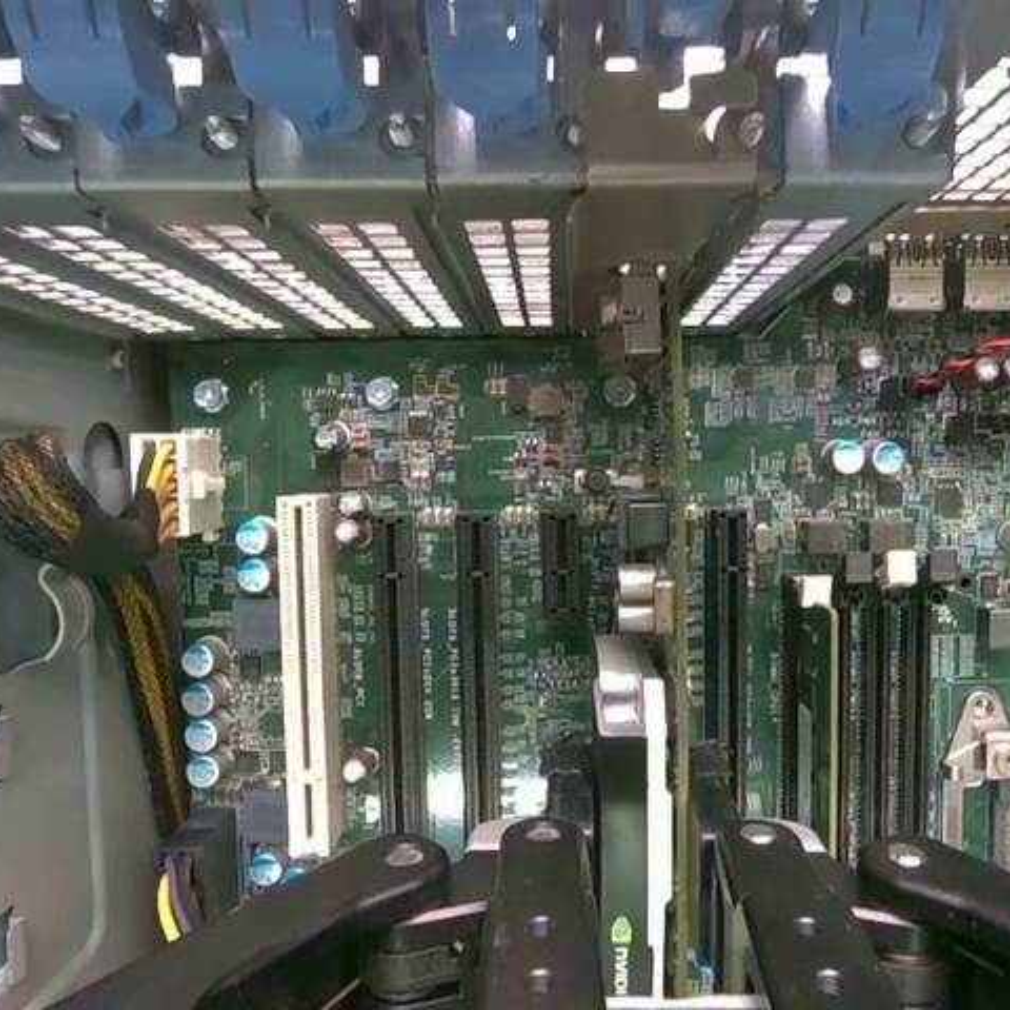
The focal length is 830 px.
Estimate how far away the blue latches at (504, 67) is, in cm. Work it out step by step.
Physical size ≈ 1.2 cm
Edge pixels: (432, 67), (546, 67)
Apparent size = 546 - 432 = 114 px
Depth = focal length × physical size / apparent size = 830 × 1.2 / 114 = 8.7 cm
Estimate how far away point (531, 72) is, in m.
0.09
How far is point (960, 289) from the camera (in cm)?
19.4
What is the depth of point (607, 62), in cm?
9.4
